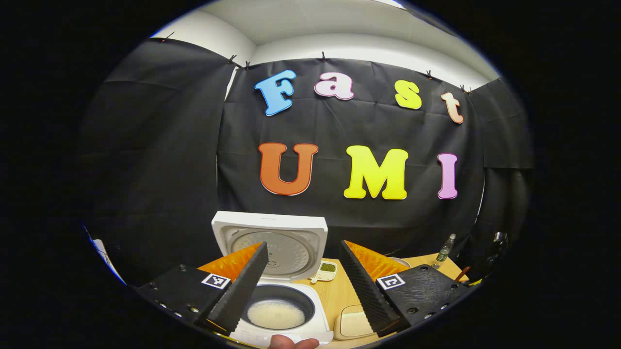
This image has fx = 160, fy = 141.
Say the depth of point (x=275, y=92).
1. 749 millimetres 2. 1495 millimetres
1

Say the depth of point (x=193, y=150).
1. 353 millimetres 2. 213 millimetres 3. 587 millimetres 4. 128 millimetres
3

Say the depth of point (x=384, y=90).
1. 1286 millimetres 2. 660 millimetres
2

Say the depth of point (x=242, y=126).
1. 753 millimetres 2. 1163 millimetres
1

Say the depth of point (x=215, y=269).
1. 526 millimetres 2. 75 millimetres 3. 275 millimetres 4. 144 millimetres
2

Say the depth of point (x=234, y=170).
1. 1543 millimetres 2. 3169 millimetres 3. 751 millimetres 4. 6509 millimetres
3

